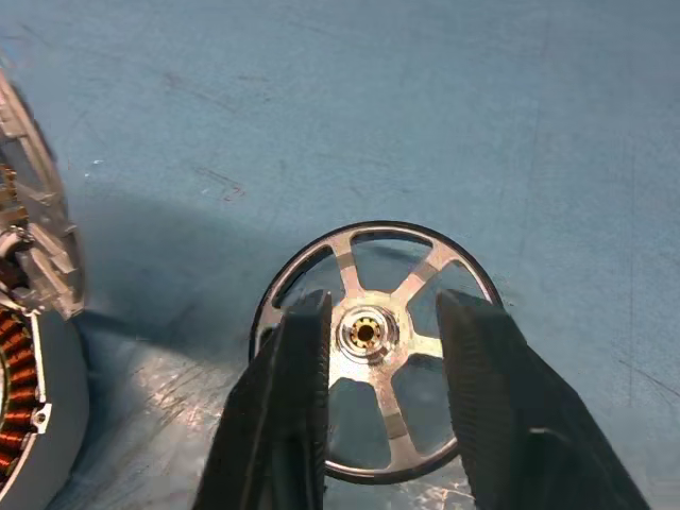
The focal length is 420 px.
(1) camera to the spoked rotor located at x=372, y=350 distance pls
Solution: The camera sees the spoked rotor located at x=372, y=350 at a depth of 138 millimeters.
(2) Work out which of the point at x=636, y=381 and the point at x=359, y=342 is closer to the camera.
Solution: Of the point at x=636, y=381 and the point at x=359, y=342, the one in front from the camera's view is the point at x=359, y=342.
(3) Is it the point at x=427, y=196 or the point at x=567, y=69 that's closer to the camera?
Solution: Of the point at x=427, y=196 and the point at x=567, y=69, the shallower in depth is the point at x=427, y=196.
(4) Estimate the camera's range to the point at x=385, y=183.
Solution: The point at x=385, y=183 has a depth from the camera of 194 millimeters.
